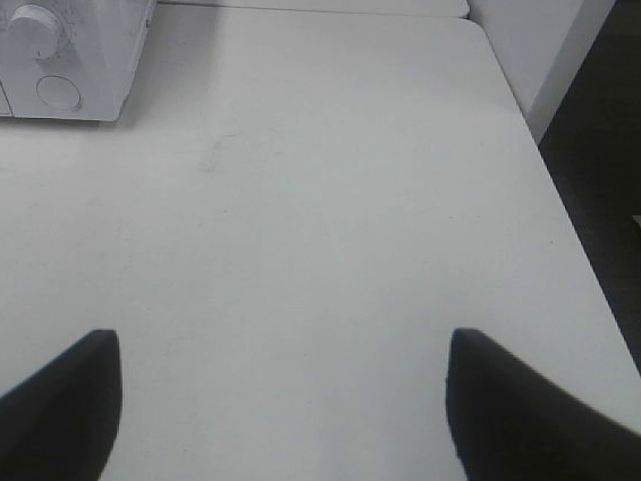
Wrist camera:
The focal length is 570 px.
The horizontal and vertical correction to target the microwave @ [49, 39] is 17 centimeters to the left and 5 centimeters up.
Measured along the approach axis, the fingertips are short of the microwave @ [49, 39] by 36 centimeters.
